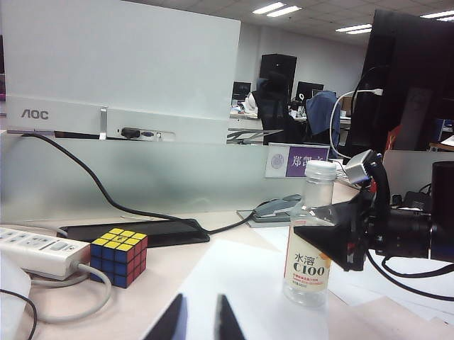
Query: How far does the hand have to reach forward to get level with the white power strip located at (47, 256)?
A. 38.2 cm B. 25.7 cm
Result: B
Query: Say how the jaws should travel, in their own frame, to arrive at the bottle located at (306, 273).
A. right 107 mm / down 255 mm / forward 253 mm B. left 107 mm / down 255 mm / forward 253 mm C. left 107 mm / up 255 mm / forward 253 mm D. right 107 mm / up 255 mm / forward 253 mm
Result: A
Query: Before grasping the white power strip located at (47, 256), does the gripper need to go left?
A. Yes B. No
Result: A
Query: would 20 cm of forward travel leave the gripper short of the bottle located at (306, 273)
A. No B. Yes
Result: B
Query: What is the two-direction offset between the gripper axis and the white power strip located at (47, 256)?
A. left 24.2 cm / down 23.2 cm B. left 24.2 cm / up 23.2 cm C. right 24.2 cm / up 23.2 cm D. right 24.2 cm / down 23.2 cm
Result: A
